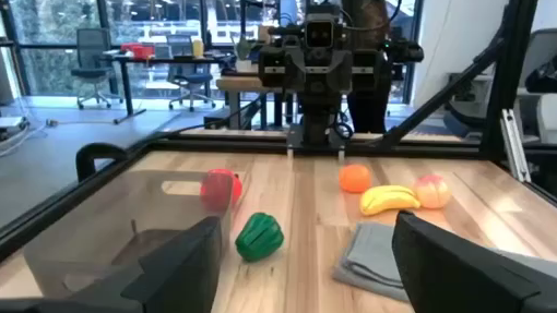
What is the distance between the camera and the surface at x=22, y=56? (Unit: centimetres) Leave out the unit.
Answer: 418.9
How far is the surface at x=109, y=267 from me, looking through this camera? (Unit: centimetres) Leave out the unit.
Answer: 27.3
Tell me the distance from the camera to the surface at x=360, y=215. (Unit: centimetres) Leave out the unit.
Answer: 50.3
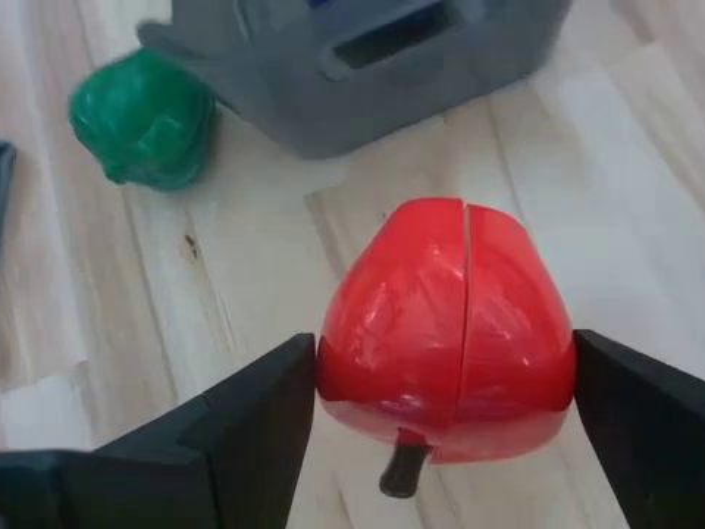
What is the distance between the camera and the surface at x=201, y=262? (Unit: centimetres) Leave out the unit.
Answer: 20.5
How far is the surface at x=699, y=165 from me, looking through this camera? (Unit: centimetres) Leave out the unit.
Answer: 16.0
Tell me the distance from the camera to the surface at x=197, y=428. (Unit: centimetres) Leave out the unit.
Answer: 6.5
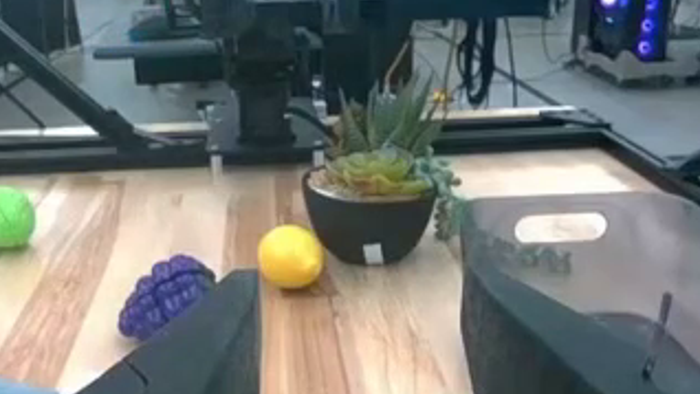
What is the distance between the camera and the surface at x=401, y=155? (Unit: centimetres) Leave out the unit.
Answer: 53.3
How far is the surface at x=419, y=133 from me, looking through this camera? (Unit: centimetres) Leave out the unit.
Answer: 55.4
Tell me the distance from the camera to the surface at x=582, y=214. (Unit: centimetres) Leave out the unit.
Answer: 45.4
